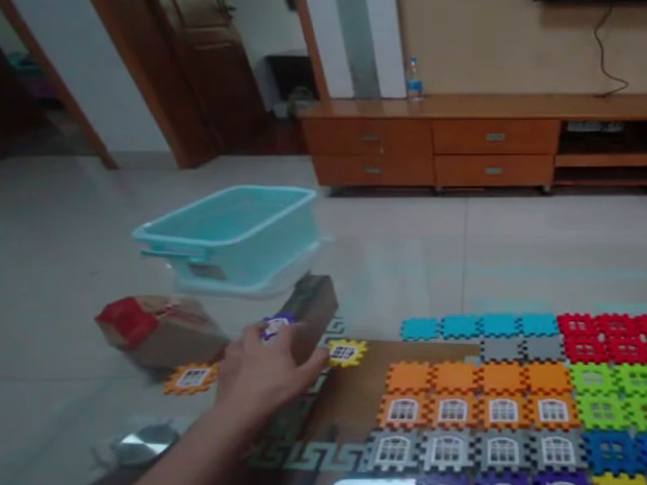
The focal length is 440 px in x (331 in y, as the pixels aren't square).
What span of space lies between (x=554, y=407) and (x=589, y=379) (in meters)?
0.065

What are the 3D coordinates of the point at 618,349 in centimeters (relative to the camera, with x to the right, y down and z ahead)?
(35.8, 17.8, 45.8)

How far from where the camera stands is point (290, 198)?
797 mm

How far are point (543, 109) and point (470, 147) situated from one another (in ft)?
1.307

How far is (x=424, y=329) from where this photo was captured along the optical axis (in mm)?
585

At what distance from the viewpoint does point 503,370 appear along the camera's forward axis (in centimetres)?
47.3

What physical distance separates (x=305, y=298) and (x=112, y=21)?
2139 mm

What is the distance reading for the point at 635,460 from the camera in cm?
33.2

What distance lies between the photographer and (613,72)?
167.7cm

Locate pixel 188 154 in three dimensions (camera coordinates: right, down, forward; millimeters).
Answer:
(-752, -694, 3111)

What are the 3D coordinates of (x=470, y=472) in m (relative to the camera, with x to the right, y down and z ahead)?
(0.130, 0.284, 0.377)

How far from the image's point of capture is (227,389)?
48.6 cm

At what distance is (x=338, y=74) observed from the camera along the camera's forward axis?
2.030 meters

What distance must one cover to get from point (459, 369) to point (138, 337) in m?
0.866

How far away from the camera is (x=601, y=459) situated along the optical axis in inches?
13.54

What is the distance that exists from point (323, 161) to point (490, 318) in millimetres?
1566

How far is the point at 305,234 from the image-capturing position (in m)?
0.834
